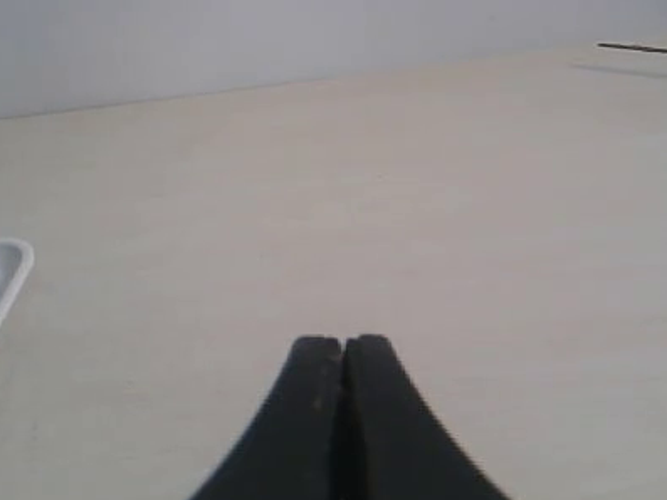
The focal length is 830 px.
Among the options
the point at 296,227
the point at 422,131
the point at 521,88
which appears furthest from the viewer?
the point at 521,88

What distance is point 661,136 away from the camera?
1.766ft

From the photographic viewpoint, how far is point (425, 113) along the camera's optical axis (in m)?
0.607

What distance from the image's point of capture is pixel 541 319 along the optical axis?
410mm

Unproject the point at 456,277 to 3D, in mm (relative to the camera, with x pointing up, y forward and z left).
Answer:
(-14, 443, -65)

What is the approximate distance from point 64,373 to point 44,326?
4.3 cm

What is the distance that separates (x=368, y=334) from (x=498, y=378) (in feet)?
0.221

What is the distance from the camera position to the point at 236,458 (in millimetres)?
85

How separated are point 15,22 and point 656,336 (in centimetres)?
51.8

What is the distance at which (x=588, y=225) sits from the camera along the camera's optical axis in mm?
467

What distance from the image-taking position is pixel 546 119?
575 mm

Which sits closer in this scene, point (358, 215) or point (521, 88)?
point (358, 215)

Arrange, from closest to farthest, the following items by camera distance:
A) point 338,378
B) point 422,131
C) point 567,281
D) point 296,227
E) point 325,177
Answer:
1. point 338,378
2. point 567,281
3. point 296,227
4. point 325,177
5. point 422,131

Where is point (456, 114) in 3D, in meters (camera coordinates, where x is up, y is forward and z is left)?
(0.099, 0.599, -0.090)

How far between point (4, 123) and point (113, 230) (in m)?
0.226

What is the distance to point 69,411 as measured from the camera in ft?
1.301

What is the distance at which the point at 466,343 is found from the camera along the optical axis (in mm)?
403

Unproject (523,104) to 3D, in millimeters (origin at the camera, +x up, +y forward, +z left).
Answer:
(106, 599, -139)

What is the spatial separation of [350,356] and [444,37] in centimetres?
59.4

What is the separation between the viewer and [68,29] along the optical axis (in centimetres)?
64.6

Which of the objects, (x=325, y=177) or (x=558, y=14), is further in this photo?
(x=558, y=14)

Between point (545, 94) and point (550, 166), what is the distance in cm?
10.7

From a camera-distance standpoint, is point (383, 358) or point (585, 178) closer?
point (383, 358)
